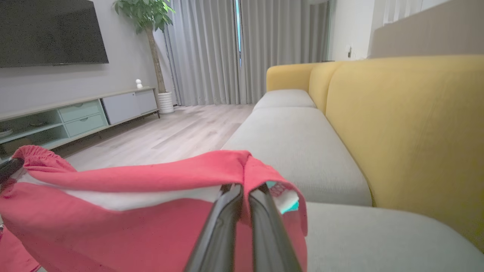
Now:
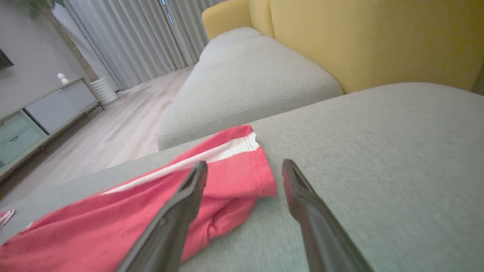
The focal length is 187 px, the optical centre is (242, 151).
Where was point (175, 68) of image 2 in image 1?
[229, 103]
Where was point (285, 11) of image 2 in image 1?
[340, 100]
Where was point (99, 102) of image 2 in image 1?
[158, 110]
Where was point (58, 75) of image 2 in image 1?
[136, 80]
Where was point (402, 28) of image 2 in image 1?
[433, 171]
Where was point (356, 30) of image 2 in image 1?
[393, 155]
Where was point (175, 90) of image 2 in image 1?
[223, 123]
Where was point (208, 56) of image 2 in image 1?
[262, 112]
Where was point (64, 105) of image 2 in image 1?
[132, 105]
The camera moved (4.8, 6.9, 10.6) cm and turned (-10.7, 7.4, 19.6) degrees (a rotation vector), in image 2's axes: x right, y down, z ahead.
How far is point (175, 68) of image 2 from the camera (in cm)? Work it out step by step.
Match in image 1: (229, 103)
Lens distortion: small
With the camera's turn undone = (229, 103) rotated by (10.7, -7.4, -19.6) degrees = (180, 75)
Shift in y = 75 − 68 = 7 px, too small to triangulate
Estimated depth ≈ 328.9 cm
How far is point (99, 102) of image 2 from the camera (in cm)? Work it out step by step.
Match in image 1: (158, 110)
Lens distortion: small
With the camera's turn undone = (158, 110) rotated by (10.7, -7.4, -19.6) degrees = (106, 107)
Shift in x = 106 − 99 = 7 px, too small to triangulate
Estimated depth ≈ 253.0 cm
